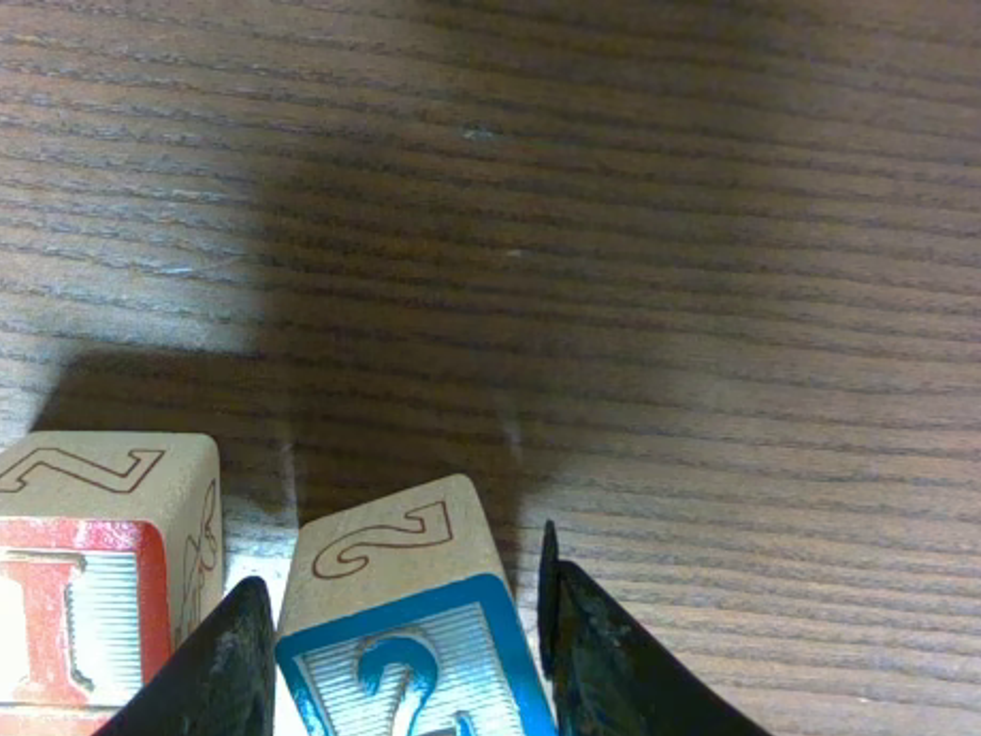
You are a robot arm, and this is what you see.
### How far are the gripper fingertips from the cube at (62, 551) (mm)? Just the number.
44

